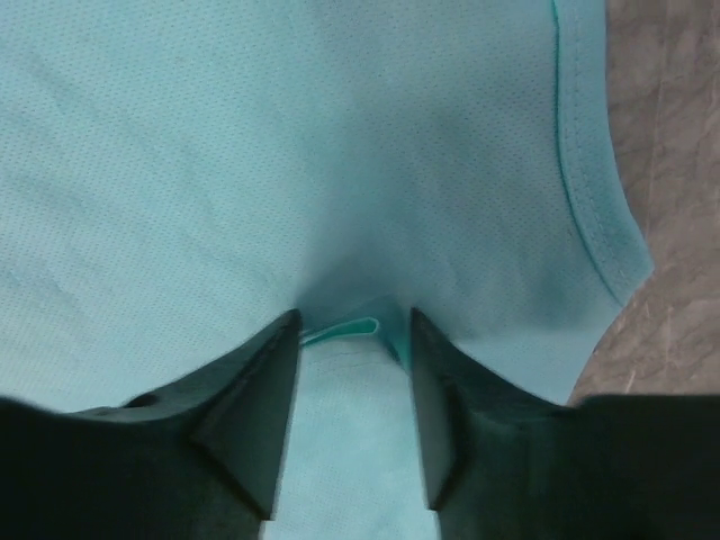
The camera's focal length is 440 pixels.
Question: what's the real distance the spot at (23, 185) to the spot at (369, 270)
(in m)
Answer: It's about 0.108 m.

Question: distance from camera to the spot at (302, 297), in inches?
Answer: Maybe 5.9 in.

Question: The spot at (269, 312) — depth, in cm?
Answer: 15.2 cm from the camera.

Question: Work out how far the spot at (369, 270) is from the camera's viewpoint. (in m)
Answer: Somewhere near 0.144 m.

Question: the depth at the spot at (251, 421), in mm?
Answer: About 88 mm.

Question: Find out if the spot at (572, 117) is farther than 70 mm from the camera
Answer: yes

